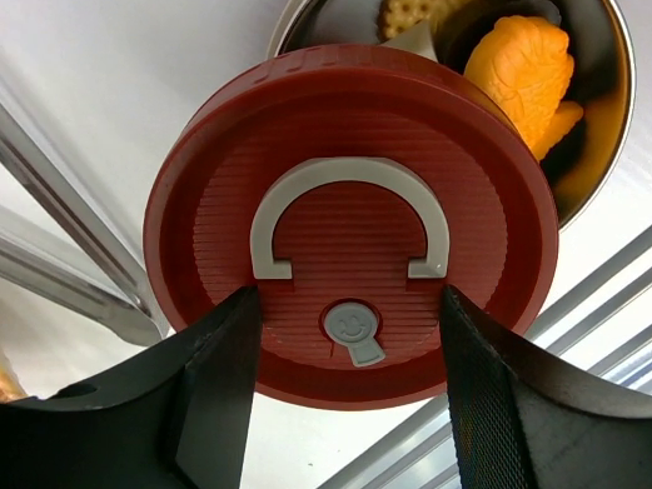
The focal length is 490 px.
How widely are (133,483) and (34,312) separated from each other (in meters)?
0.237

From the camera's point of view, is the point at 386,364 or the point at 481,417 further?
the point at 386,364

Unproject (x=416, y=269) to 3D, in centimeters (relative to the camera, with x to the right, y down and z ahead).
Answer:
(2.5, 0.7, 13.4)

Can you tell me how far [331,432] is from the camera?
30.5 cm

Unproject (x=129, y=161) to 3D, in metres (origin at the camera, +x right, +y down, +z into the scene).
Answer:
(-0.086, -0.036, 0.216)

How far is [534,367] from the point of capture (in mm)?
84

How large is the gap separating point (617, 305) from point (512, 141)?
175 millimetres

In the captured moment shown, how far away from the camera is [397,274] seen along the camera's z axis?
136mm

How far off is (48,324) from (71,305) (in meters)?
0.041

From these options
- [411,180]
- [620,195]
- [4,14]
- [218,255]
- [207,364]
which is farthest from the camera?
[620,195]

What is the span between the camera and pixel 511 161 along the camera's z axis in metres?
0.116

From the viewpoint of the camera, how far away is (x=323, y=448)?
31.4 cm

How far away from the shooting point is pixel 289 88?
10.7 centimetres

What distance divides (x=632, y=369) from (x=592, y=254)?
84mm

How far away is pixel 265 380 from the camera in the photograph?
0.527 ft

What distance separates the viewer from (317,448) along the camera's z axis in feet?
1.031

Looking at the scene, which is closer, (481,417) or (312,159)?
(481,417)

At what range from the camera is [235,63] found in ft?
0.623

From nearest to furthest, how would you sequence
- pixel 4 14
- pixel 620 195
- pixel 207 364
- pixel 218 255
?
1. pixel 207 364
2. pixel 218 255
3. pixel 4 14
4. pixel 620 195

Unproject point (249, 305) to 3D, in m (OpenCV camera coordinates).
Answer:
(-0.020, 0.016, 0.132)

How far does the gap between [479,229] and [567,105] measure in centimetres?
6.1

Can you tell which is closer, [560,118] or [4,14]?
[560,118]

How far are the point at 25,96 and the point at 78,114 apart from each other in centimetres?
2.1
